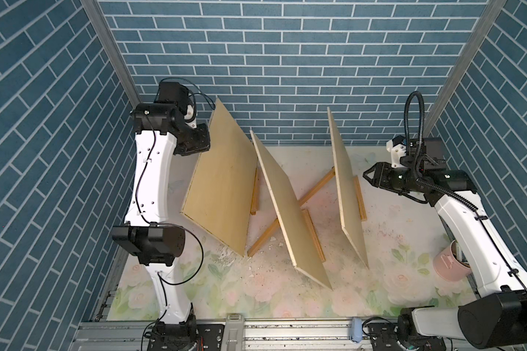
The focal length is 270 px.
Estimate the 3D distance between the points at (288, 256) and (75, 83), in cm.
74.8
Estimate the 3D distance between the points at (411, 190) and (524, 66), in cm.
49.1
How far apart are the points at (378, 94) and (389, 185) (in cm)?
51.5
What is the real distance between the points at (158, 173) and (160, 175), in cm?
0.6
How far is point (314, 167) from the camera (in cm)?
115.9
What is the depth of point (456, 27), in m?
0.88
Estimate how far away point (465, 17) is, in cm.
85.6
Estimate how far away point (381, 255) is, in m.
0.91
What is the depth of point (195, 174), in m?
0.73
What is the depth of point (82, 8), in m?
0.79
